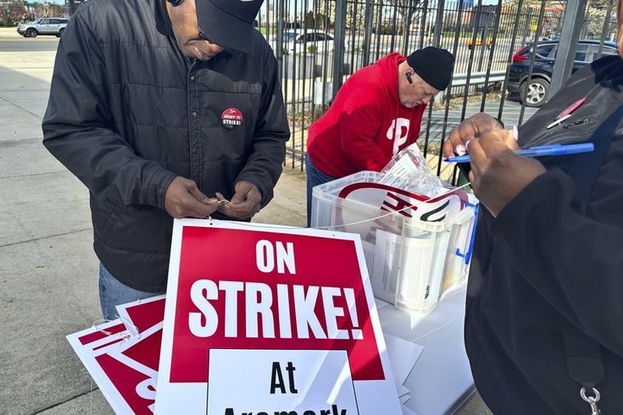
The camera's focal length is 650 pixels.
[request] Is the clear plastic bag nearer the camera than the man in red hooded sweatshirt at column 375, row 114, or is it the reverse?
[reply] clear plastic bag
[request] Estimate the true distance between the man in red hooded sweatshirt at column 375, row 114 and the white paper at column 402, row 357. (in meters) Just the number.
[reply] 1.36
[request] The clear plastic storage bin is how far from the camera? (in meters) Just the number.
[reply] 2.01
